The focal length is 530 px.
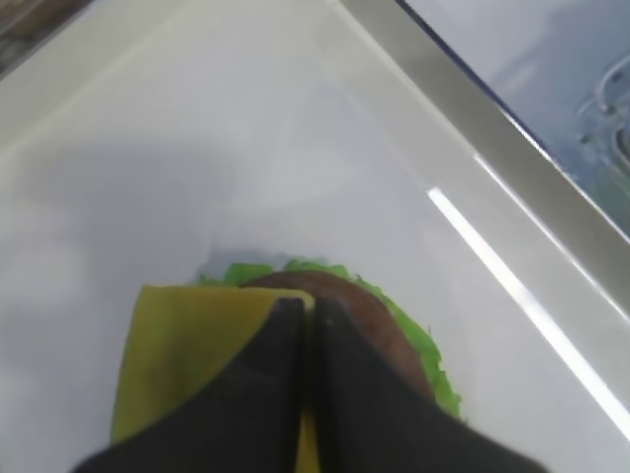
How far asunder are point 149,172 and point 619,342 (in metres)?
0.192

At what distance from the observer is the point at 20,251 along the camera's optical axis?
0.765 ft

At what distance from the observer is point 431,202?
0.206 meters

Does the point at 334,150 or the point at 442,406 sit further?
the point at 334,150

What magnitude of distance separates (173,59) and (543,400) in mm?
202

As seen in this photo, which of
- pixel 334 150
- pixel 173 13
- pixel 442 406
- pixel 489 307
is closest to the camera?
pixel 442 406

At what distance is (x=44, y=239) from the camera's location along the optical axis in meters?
0.232

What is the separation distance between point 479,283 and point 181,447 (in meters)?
0.157

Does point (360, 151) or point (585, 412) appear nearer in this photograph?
point (585, 412)

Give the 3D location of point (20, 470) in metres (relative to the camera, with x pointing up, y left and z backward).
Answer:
(-0.094, 0.118, -0.216)

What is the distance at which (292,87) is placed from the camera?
0.737 ft

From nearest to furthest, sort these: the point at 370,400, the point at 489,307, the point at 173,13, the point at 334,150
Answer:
the point at 370,400 → the point at 489,307 → the point at 334,150 → the point at 173,13

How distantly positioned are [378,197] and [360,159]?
0.058 feet

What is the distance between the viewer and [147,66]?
23.8 cm

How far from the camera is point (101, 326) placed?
22.0cm

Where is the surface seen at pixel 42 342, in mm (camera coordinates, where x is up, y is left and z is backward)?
(-44, 113, -224)

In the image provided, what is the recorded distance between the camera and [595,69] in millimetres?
205

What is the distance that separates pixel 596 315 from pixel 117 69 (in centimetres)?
22.0

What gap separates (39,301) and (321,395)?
0.172 m

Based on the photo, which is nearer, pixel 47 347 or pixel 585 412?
pixel 585 412

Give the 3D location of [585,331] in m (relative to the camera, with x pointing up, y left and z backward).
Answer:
(-0.033, -0.094, -0.189)

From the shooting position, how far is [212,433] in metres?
0.065

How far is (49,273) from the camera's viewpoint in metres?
0.229
